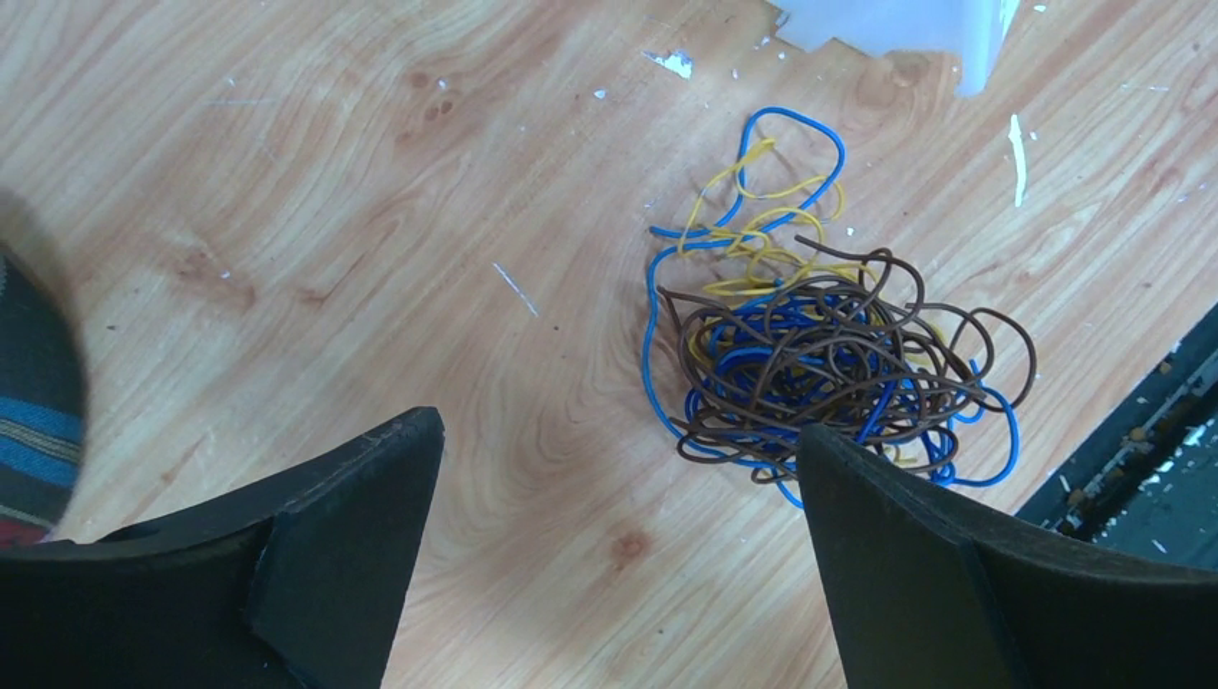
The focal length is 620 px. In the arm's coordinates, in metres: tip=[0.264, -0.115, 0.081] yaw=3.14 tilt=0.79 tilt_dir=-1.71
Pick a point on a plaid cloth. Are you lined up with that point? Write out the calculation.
Plaid cloth: pixel (39, 362)
Spot straight below the gripper: (592, 383)
Gap right in the image ≈ -0.165 m
Gap up in the image ≈ 0.010 m
Image right, in the arm's axes = (cos(yaw), sin(yaw)) = (cos(3.14), sin(3.14)) = (-1.000, 0.002)
Image up, in the arm's axes = (-sin(yaw), cos(yaw)) = (-0.002, -1.000)
Move = gap right · image right + gap up · image up = -0.165 · (-1.000, 0.002) + 0.010 · (-0.002, -1.000) = (0.165, -0.010) m
Target = tip + move = (0.264, -0.115) + (0.165, -0.010) = (0.429, -0.125) m
Length of the move = √(0.165² + (-0.010)²) = 0.165 m
Lined up (within 0.02 m)? 0.165 ≥ 0.02, so no
